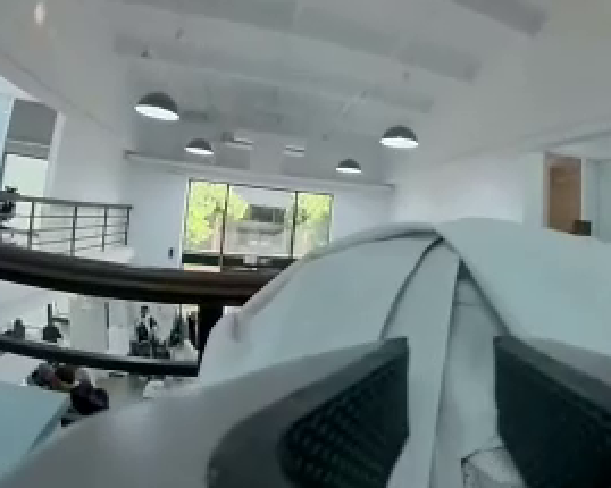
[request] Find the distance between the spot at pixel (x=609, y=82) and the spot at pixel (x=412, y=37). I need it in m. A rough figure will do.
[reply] 2.70 m.
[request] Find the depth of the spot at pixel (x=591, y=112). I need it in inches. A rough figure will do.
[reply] 96 in.
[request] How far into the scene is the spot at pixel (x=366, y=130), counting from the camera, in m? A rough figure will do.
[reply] 7.28 m.
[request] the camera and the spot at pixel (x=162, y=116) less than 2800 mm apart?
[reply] No.
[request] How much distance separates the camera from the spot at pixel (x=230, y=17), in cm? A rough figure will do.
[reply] 409 cm.
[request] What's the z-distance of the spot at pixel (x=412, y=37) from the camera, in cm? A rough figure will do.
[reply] 392 cm.
